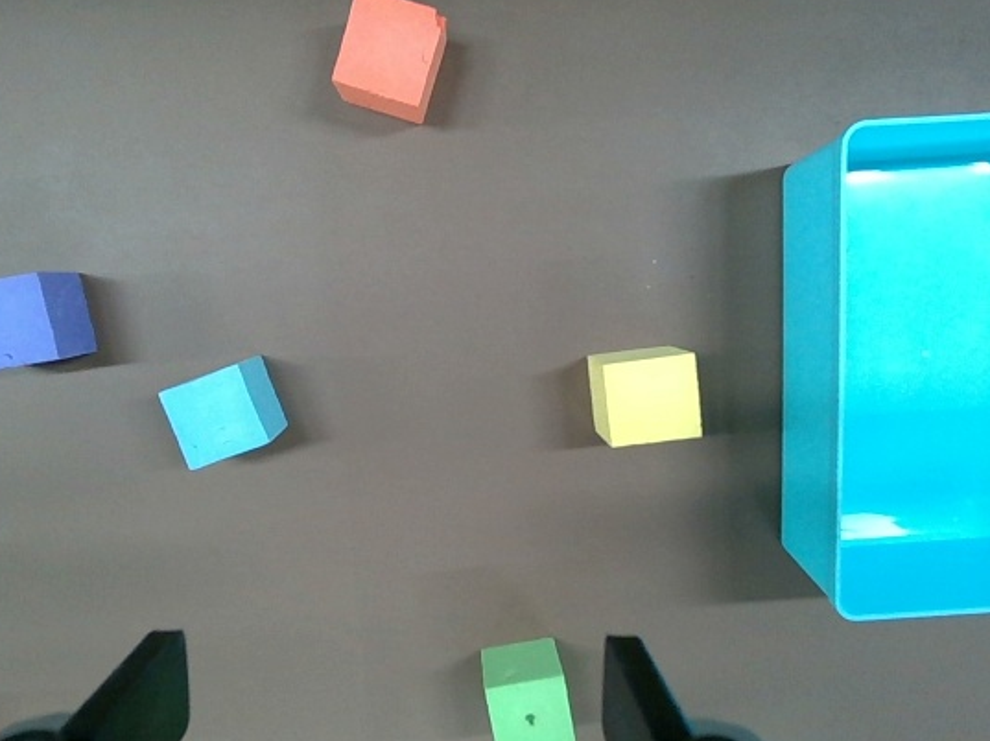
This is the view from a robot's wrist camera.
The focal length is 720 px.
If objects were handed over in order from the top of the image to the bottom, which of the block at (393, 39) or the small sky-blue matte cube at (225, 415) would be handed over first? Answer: The block.
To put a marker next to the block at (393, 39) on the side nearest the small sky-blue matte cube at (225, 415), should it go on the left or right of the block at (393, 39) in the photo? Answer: Left.
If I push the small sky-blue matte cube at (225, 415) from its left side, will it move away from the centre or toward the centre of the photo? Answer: Toward the centre.
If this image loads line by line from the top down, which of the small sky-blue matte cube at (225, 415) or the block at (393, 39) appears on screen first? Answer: The block.
